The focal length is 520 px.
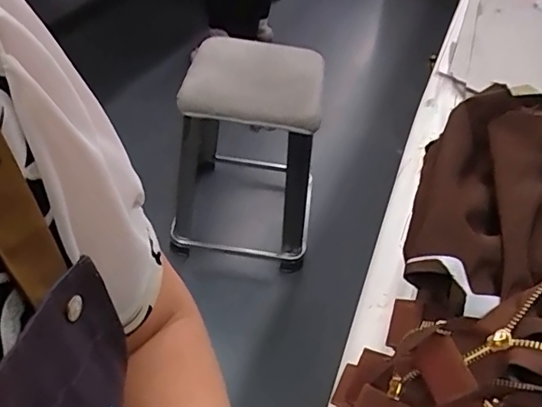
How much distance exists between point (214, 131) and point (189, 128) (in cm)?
39.2

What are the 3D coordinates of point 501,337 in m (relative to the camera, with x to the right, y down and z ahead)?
(0.129, 0.075, 0.292)

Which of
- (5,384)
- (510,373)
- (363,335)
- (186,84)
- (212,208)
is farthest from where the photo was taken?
(212,208)

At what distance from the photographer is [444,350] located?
310 millimetres

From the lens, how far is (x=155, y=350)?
34.3 centimetres

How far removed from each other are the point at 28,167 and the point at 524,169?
1.019 feet

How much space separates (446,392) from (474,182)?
0.460 feet

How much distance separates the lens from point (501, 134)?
15.09 inches

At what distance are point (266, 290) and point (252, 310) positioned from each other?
91 mm

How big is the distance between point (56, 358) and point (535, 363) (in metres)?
0.245

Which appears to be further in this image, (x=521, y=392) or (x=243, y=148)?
(x=243, y=148)

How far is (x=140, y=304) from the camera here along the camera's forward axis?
33.7cm

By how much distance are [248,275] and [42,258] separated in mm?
1258

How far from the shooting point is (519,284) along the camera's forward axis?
30.9 centimetres

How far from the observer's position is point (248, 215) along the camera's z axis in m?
1.797

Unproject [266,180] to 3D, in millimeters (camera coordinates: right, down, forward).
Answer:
(-13, -72, 1663)

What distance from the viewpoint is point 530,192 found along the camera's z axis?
13.82 inches

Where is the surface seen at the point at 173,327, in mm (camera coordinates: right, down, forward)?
(-68, 86, 365)

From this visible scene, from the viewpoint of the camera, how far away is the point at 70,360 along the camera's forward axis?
0.242m

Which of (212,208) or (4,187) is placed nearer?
(4,187)

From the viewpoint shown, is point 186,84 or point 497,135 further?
point 186,84

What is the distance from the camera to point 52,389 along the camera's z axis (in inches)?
9.00

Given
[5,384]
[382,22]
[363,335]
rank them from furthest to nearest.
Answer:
1. [382,22]
2. [363,335]
3. [5,384]
